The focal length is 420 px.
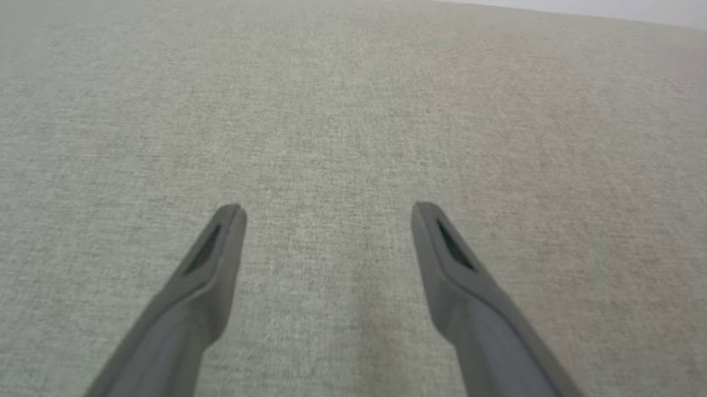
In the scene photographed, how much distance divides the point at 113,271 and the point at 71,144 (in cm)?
7.6

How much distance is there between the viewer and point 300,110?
20.9 cm

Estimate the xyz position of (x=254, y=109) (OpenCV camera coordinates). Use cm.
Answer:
(-5.0, -4.5, 20.6)

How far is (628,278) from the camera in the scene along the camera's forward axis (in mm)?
165

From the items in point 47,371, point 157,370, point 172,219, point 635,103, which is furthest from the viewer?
point 635,103

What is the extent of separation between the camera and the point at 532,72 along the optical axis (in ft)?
0.849

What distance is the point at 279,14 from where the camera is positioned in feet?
0.967

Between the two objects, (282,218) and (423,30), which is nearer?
(282,218)

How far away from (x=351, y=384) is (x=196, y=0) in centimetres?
30.4

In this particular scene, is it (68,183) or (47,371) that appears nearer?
(47,371)

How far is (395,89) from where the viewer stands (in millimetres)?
230

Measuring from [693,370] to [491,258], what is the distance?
0.229 ft

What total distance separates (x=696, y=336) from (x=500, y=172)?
0.285 ft

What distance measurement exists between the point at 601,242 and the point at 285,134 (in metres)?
0.138

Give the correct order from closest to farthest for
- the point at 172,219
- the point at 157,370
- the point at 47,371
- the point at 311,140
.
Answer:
the point at 157,370
the point at 47,371
the point at 172,219
the point at 311,140

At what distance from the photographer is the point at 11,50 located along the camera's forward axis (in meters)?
0.235

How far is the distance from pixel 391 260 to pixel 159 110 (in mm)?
135

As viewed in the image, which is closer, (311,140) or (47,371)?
(47,371)

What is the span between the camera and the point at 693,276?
0.553 ft

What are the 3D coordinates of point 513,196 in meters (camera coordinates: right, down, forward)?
(0.067, -0.001, 0.184)

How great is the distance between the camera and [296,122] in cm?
20.2

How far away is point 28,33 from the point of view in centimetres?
25.1

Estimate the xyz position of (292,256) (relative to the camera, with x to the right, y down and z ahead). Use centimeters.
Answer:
(-2.2, 2.1, 15.3)
